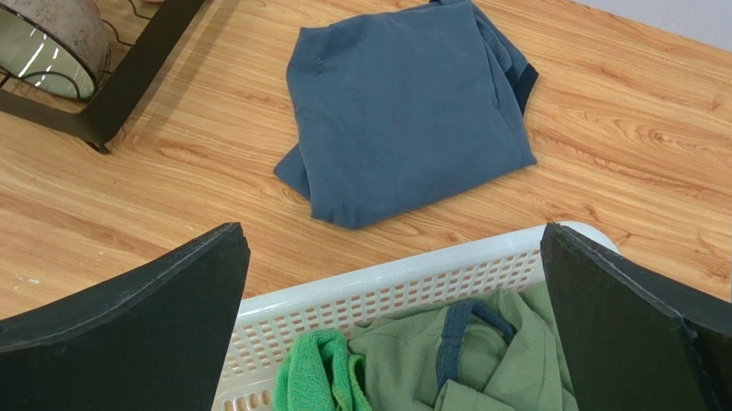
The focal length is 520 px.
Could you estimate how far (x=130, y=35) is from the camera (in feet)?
1.718

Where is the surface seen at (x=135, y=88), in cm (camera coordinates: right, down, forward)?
(-20.9, -10.7, 47.5)

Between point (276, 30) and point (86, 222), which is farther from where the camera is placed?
point (276, 30)

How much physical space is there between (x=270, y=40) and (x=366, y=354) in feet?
1.135

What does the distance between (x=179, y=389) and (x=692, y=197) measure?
53.4cm

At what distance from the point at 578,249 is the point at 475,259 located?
239mm

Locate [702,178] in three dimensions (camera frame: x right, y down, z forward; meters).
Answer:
(0.345, -0.027, 0.504)

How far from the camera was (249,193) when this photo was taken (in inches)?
18.85

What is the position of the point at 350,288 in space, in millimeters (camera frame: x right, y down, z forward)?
(-10, 54, 344)

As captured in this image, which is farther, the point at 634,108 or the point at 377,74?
the point at 634,108

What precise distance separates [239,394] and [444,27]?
38.9 cm

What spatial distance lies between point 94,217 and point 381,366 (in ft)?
0.938

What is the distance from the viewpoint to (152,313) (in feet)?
0.319

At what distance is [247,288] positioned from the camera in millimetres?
447

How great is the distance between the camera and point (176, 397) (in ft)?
0.353

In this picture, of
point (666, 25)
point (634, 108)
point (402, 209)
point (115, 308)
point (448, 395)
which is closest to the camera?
point (115, 308)

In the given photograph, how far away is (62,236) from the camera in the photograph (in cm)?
45.8

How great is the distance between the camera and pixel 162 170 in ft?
1.587

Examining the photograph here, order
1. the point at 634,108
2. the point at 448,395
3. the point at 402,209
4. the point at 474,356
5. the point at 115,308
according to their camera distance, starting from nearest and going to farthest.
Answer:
the point at 115,308 < the point at 448,395 < the point at 474,356 < the point at 402,209 < the point at 634,108

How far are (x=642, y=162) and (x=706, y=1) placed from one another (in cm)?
20.1

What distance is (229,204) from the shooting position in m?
0.474

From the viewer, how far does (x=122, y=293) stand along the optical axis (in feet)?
0.316

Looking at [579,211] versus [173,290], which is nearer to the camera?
[173,290]
